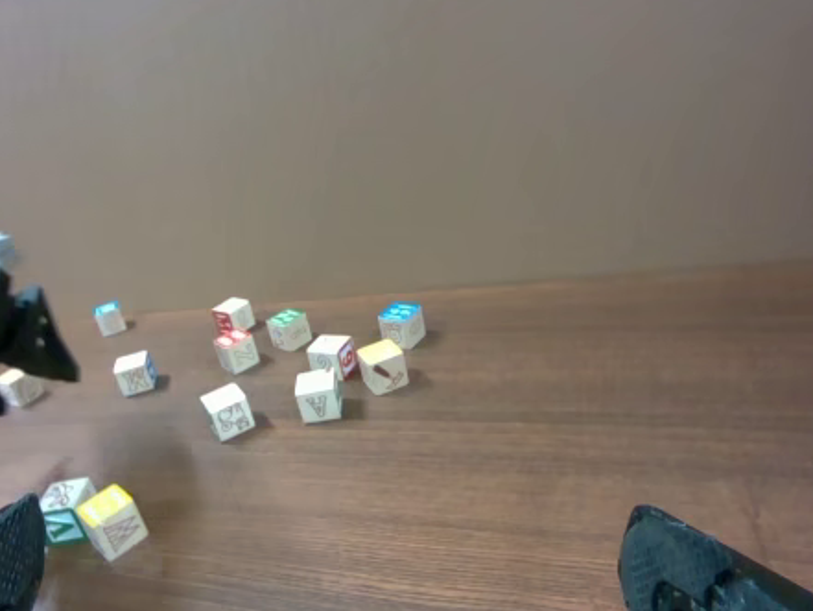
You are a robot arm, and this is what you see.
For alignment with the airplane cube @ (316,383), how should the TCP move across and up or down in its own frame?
1.5 cm to the left, 16.6 cm down.
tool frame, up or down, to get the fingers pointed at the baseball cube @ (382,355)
Down.
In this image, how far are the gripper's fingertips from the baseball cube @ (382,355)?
Around 38.1 cm.
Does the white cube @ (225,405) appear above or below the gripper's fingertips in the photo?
Above.
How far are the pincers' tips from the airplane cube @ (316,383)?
Around 36.2 cm.
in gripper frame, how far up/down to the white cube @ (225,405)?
18.1 cm down.
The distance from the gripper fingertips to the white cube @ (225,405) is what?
Around 37.2 cm.
